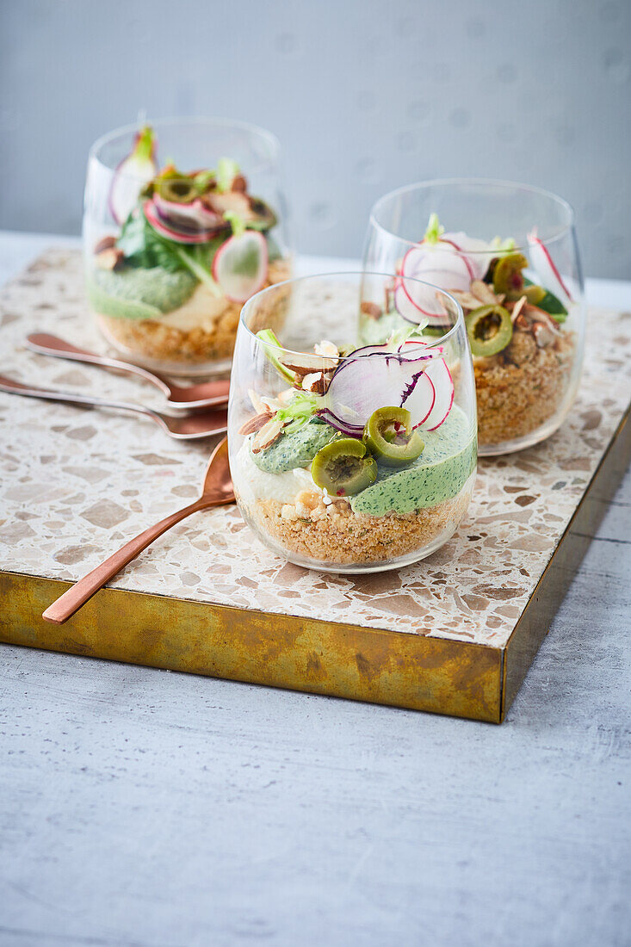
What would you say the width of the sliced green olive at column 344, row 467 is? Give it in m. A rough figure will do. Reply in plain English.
It measures about 0.02 m.
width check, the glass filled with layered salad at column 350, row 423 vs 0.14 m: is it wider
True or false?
False.
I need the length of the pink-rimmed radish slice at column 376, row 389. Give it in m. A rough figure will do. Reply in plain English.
Looks like 0.04 m.
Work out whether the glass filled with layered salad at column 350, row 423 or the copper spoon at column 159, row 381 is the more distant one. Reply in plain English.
The copper spoon lies farther out.
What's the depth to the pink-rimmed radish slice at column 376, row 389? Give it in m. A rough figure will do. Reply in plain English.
Approximately 0.53 m.
